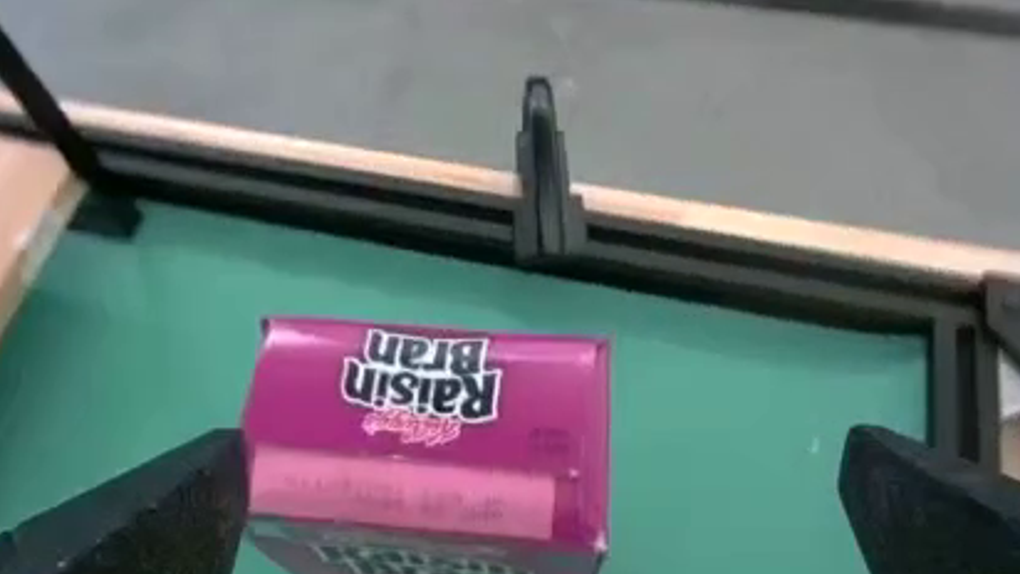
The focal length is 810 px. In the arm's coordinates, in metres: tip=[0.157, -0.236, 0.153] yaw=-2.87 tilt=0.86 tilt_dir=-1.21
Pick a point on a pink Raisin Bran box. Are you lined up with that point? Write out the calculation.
Pink Raisin Bran box: at (427, 468)
Where the gripper would land if lowered vertically: (571, 540)
Gap right in the picture ≈ -0.025 m
Gap up in the picture ≈ 0.012 m
Picture right, in the arm's axes = (cos(yaw), sin(yaw)) = (cos(-2.87), sin(-2.87)) = (-0.963, -0.268)
Picture up, in the arm's axes = (-sin(yaw), cos(yaw)) = (0.268, -0.963)
Move = gap right × picture right + gap up × picture up = -0.025 × (-0.963, -0.268) + 0.012 × (0.268, -0.963) = (0.027, -0.005) m
Target = tip + move = (0.157, -0.236) + (0.027, -0.005) = (0.184, -0.241) m
Distance to move = √(0.027² + (-0.005)²) = 0.027 m
Lined up (within 0.02 m)? 0.027 ≥ 0.02, so no
